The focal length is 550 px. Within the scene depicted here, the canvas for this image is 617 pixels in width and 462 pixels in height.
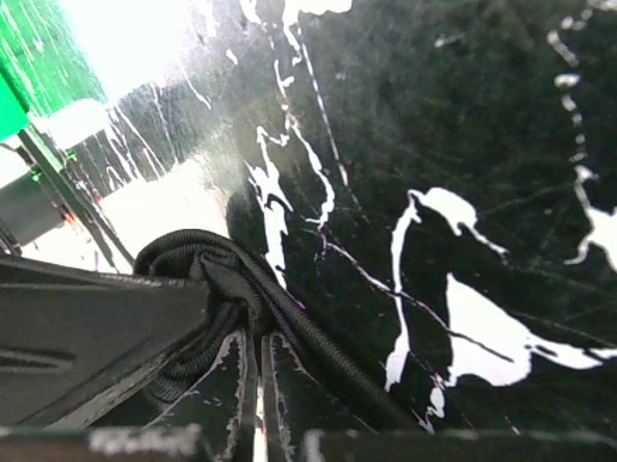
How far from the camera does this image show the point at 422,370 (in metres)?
0.09

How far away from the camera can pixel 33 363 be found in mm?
113

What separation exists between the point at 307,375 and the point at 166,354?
3.6 cm

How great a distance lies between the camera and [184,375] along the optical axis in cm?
14.6

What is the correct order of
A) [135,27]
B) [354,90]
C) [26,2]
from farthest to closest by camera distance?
[26,2] > [135,27] > [354,90]

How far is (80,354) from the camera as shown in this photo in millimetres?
116

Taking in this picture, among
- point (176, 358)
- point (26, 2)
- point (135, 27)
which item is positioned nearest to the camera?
point (135, 27)

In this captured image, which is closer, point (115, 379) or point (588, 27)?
point (588, 27)

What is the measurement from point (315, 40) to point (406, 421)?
7.6 centimetres

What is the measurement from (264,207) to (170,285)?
37mm

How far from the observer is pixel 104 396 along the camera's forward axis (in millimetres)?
114

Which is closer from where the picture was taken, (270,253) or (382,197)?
(382,197)

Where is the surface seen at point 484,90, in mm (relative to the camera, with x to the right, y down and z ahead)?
(15, -12, 49)

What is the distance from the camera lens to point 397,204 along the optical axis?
0.07 m

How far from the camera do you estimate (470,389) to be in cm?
8.2

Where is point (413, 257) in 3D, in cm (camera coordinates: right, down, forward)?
(1.4, 0.4, 7.3)

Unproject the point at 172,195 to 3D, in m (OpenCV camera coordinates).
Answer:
(-0.043, -0.011, 0.170)

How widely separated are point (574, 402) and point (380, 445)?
39 mm

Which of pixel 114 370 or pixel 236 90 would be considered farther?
pixel 114 370

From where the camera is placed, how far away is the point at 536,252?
0.179 feet

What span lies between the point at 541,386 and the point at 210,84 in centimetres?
6.9

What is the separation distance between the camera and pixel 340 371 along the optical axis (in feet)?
0.38

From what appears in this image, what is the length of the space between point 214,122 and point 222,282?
0.156 feet
